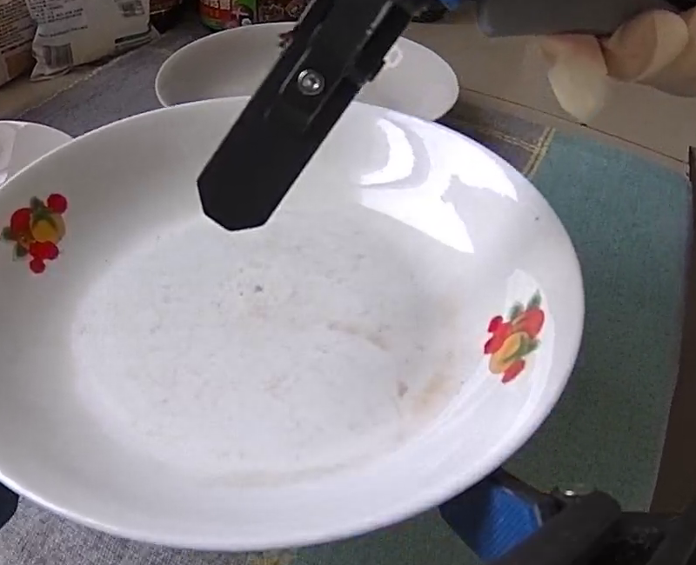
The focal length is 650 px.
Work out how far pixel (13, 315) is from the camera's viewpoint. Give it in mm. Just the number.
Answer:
156
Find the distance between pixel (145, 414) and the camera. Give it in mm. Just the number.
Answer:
148
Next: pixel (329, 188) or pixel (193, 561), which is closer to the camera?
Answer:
pixel (193, 561)
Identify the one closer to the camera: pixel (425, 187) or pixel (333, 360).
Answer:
pixel (333, 360)
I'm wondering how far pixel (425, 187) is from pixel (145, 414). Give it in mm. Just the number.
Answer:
112
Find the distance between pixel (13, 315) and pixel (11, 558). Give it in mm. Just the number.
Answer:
79
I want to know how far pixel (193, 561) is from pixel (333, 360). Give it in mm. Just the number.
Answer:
76
